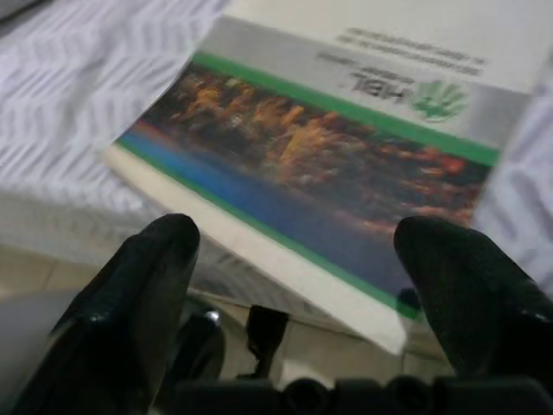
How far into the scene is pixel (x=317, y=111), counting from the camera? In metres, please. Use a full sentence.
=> Along the camera's viewing axis, pixel (x=317, y=111) is 0.185 m out.
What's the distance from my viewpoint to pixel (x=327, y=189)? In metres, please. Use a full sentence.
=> From where the picture was taken, pixel (x=327, y=189) is about 0.166 m away.
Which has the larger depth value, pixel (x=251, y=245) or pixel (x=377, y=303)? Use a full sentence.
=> Of pixel (x=251, y=245) and pixel (x=377, y=303), the more remote from the camera is pixel (x=251, y=245).
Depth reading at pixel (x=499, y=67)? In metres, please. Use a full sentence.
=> The distance between the camera and pixel (x=499, y=67) comes out to 0.163 m.
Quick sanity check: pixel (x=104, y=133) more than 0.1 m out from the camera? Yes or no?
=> Yes
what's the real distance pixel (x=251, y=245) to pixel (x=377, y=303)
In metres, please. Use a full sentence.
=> Pixel (x=251, y=245) and pixel (x=377, y=303) are 0.067 m apart.
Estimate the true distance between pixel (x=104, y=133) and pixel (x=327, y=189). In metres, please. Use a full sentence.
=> The distance of pixel (x=104, y=133) from pixel (x=327, y=189) is about 0.159 m.
